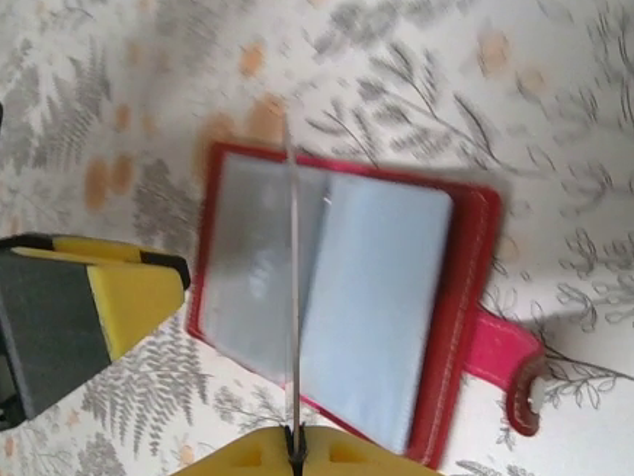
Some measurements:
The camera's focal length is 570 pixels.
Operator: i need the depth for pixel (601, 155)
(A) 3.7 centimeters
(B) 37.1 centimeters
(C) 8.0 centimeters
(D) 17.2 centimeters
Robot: D
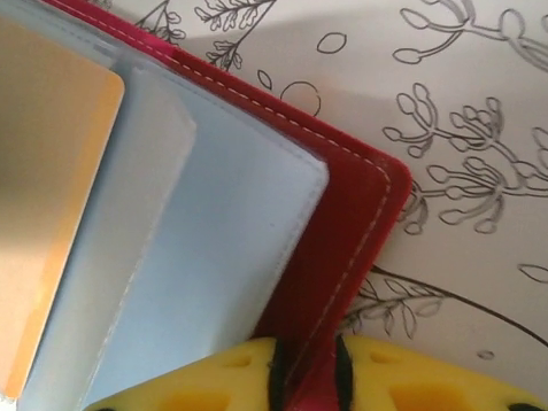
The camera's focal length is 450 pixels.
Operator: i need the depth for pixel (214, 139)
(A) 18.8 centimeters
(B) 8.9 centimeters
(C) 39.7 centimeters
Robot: B
